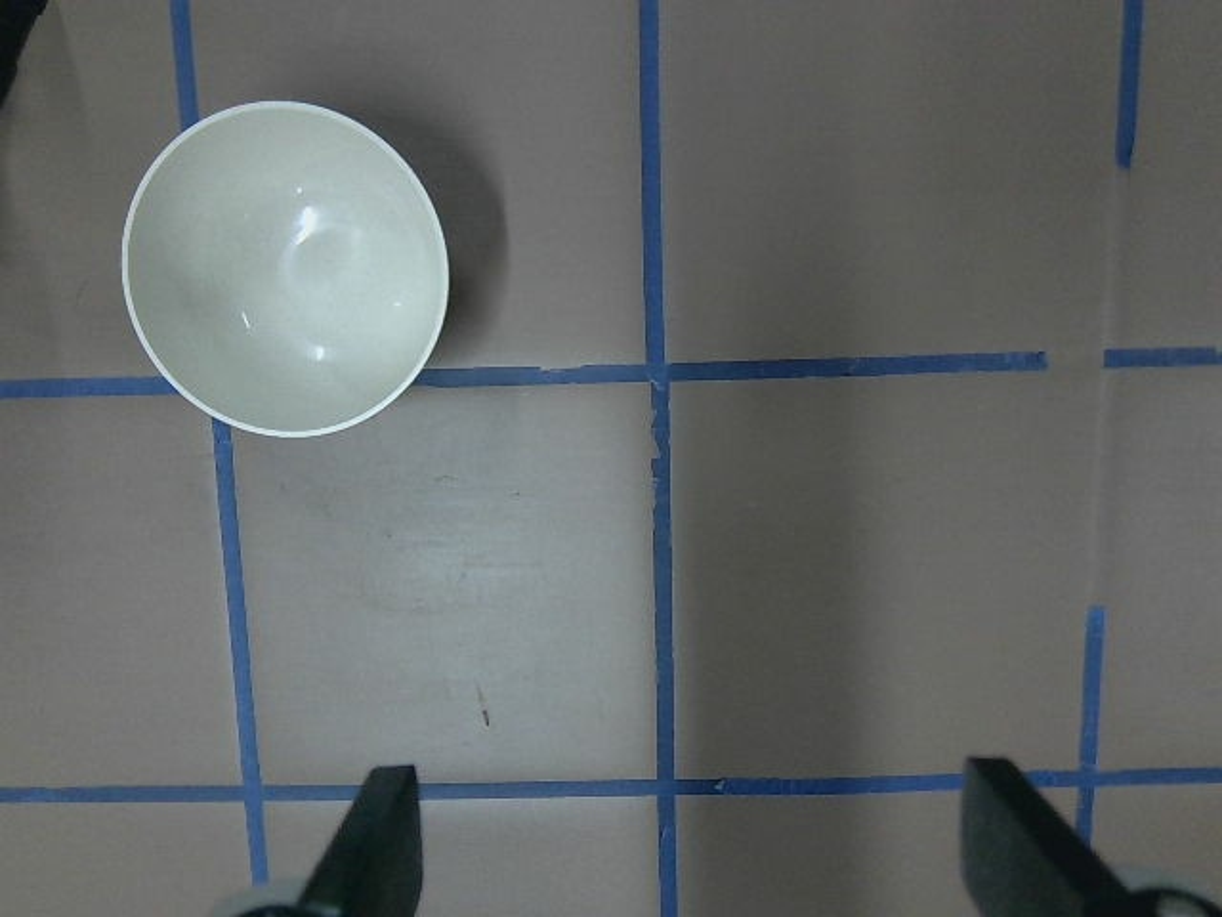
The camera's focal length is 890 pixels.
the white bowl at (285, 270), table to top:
0.07 metres
